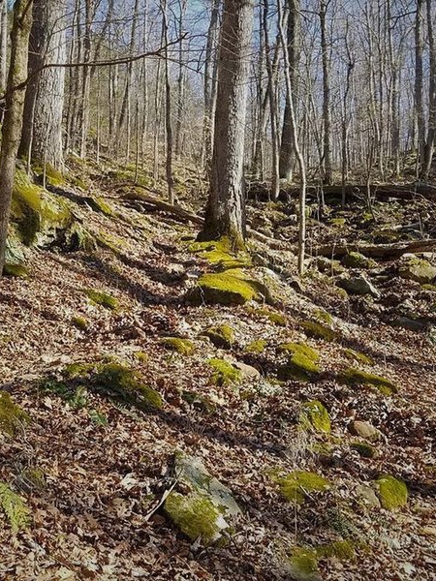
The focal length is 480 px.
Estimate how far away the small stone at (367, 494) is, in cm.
485.5
